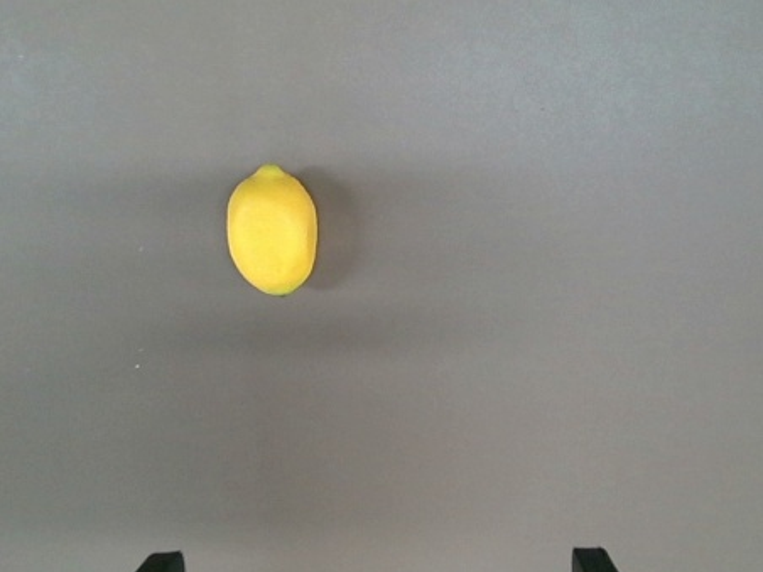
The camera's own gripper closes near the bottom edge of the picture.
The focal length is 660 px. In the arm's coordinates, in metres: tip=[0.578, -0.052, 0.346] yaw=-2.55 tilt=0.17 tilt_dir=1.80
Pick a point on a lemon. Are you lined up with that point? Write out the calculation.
Lemon: pixel (270, 206)
Where the gripper would land: (431, 275)
Error right in the picture ≈ -0.105 m
Error up in the picture ≈ 0.059 m
Picture right, in the arm's axes = (cos(yaw), sin(yaw)) = (cos(-2.55), sin(-2.55)) = (-0.830, -0.558)
Picture up, in the arm's axes = (-sin(yaw), cos(yaw)) = (0.558, -0.830)
Move = error right × picture right + error up × picture up = -0.105 × (-0.830, -0.558) + 0.059 × (0.558, -0.830) = (0.120, 0.010) m
Target = tip + move = (0.578, -0.052) + (0.120, 0.010) = (0.698, -0.042) m
Length of the move = √(0.120² + 0.010²) = 0.120 m
Lined up (within 0.02 m)? 0.120 ≥ 0.02, so no
